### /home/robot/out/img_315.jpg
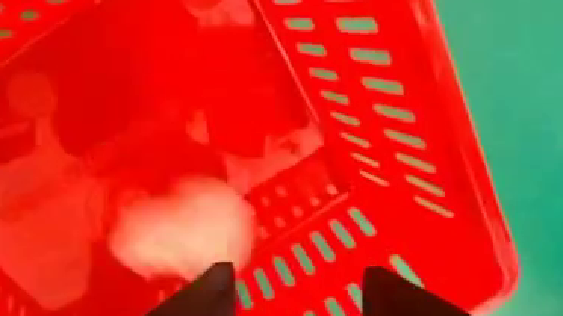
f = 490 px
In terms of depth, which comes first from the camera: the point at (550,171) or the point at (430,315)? The point at (430,315).
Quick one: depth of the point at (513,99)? 15.7 centimetres.
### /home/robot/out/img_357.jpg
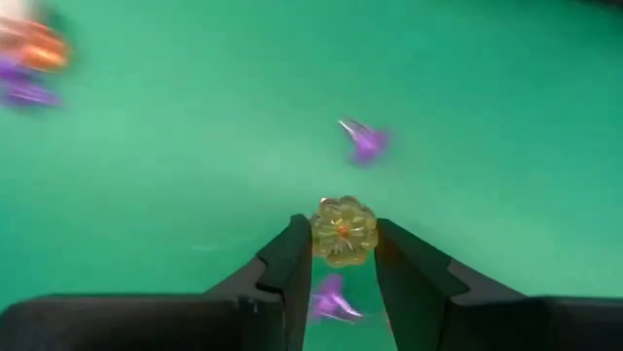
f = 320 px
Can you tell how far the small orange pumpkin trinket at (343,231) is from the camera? 10.2 centimetres.
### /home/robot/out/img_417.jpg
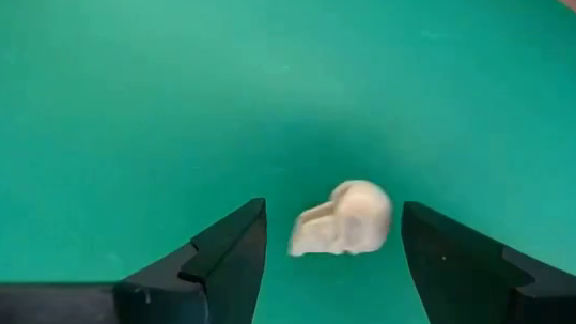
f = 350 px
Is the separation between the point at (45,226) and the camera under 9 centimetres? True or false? False.
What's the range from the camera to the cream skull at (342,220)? 10.6 centimetres.
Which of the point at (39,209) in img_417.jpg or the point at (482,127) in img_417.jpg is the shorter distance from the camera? The point at (482,127) in img_417.jpg.
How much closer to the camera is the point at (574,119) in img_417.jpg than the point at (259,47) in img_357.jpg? 4.4 centimetres.
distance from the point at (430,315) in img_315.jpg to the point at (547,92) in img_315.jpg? 10.9 centimetres.
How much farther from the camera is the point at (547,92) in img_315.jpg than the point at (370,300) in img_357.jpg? 3.2 centimetres.
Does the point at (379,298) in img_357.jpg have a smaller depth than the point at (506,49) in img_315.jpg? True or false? True.
